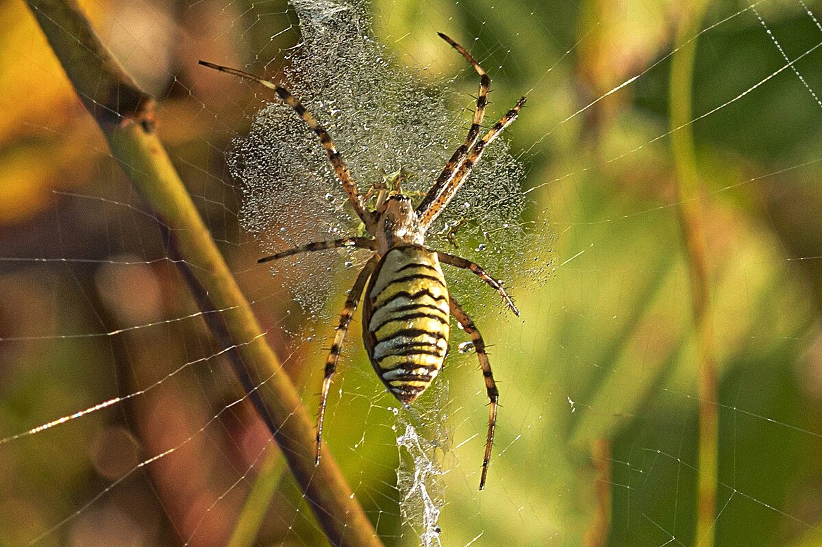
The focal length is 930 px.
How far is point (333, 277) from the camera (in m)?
0.096
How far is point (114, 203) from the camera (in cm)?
7.1
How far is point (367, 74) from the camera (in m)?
0.089
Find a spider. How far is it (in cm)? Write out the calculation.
Pixel: (403, 270)
Edges: (440, 33), (479, 486)
Span in pixels = sqrt((479 - 440)^2 + (486 - 33)^2) = 455 px
True span: about 4.0 cm
Distance = focal length * true span / span in pixels = 930 * 4.0 / 455 = 8.2 cm
